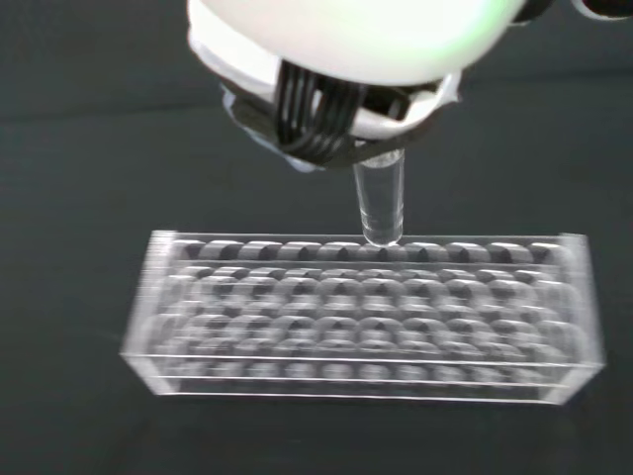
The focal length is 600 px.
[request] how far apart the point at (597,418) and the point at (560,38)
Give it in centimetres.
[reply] Somewhere around 34.4 cm.
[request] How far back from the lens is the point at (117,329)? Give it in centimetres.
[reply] The camera is 42.2 cm from the point at (117,329).
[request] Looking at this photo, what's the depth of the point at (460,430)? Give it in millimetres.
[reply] Estimated at 378 mm.
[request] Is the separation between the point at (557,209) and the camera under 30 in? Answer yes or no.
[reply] yes
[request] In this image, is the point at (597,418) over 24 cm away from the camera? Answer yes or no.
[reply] yes
